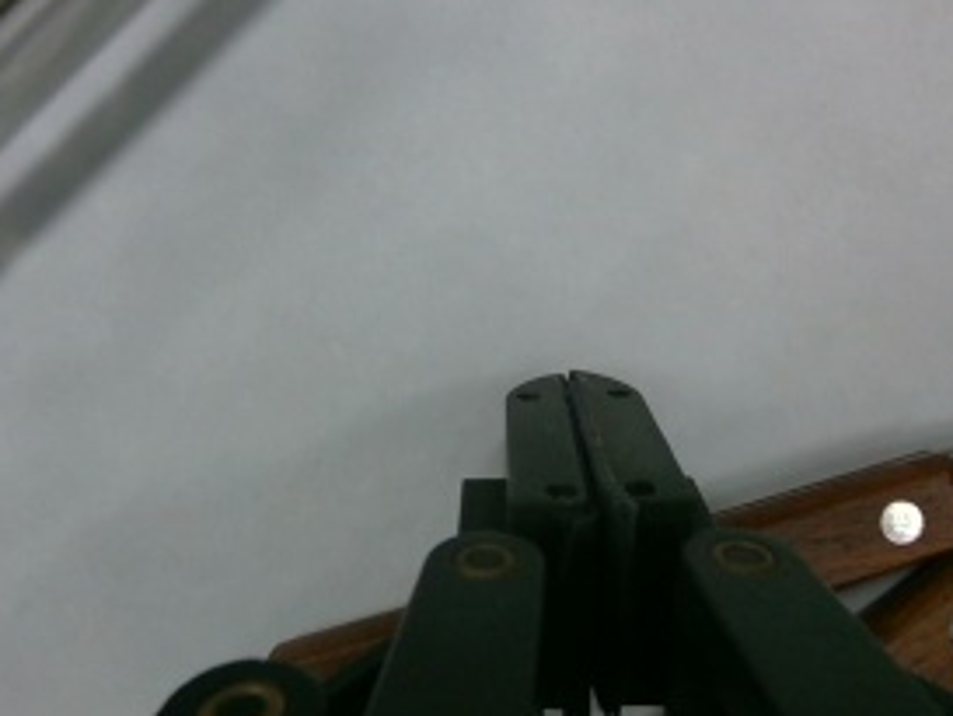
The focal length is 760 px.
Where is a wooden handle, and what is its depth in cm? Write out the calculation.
Position in the image: (853, 515)
Edge pixels: (831, 479), (861, 579)
Size in the image = sqrt((861 - 831)**2 + (579 - 479)**2) = 104 px
Physical size ~ 1.4 cm
Depth = focal length * physical size / size in the image = 760 * 1.4 / 104 = 10.2 cm
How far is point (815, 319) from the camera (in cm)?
11.1
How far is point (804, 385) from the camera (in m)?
0.11
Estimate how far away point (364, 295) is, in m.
0.11
